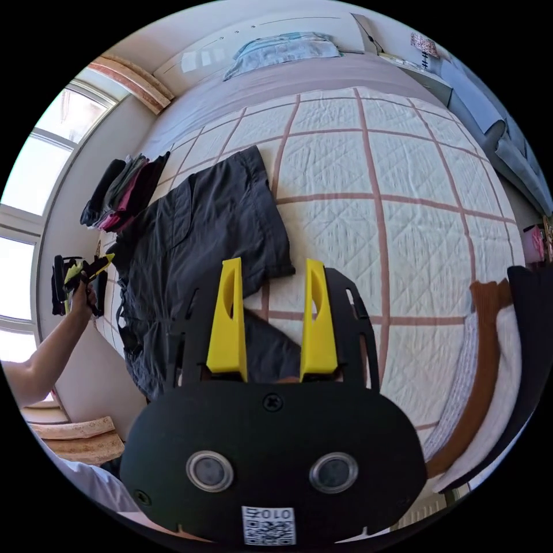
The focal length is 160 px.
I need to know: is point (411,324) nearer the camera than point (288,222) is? yep
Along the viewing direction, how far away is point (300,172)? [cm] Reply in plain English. Point (300,172) sits 29.6 centimetres from the camera.
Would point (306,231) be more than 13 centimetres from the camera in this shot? yep
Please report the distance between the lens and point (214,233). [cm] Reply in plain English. The range from the camera to point (214,233) is 33.2 centimetres.
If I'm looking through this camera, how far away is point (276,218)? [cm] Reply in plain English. Seen from the camera, point (276,218) lies at a depth of 28.2 centimetres.
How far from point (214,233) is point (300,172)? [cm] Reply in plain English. Going straight from point (300,172) to point (214,233) covers 23.1 centimetres.
